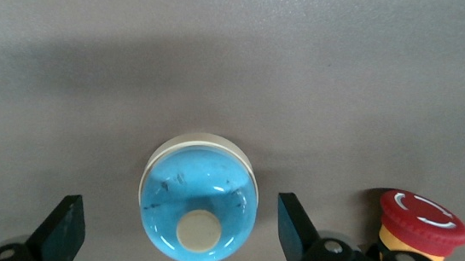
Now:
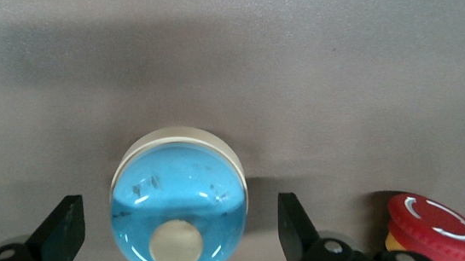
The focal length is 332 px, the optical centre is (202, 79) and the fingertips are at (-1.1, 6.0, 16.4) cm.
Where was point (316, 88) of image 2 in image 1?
[314, 98]
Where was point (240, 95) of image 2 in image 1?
[249, 105]
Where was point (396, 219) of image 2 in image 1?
[386, 211]
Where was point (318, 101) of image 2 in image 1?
[317, 109]
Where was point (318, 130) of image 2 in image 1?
[318, 134]
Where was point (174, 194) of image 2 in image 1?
[196, 189]
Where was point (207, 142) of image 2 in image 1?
[222, 145]
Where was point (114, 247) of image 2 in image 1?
[138, 238]
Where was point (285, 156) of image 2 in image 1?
[289, 157]
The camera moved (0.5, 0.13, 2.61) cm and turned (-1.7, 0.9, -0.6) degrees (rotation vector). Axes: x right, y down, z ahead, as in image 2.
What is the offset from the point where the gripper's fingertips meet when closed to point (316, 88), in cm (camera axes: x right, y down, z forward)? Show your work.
In image 1: (314, 98)
Lens distortion: small
With the camera's turn undone = (314, 98) rotated by (1.7, -0.9, 0.6) degrees = (308, 89)
Parallax in x = 308 - 316 = -8 px, too small to triangulate
Depth ≈ 15.3 cm
Right of the camera = (x - centre x) · depth / focal length = (316 - 202) · 15.3 / 332 = 5.3 cm
Down from the camera = (y - centre y) · depth / focal length = (88 - 79) · 15.3 / 332 = 0.4 cm
Offset = (right, down, depth) - fingertips = (5.3, 0.4, 15.3) - (-1.1, 6.0, 16.4) = (6.4, -5.6, -1.1) cm
Between the fingers? no
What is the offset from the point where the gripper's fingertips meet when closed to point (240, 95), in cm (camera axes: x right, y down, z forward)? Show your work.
In image 1: (249, 105)
Lens distortion: small
With the camera's turn undone = (249, 105) rotated by (1.7, -0.9, 0.6) degrees = (243, 96)
Parallax in x = 243 - 240 = 3 px, too small to triangulate
Depth ≈ 15.3 cm
Right of the camera = (x - centre x) · depth / focal length = (240 - 202) · 15.3 / 332 = 1.8 cm
Down from the camera = (y - centre y) · depth / focal length = (95 - 79) · 15.3 / 332 = 0.7 cm
Offset = (right, down, depth) - fingertips = (1.8, 0.7, 15.3) - (-1.1, 6.0, 16.4) = (2.9, -5.3, -1.1) cm
Between the fingers? no
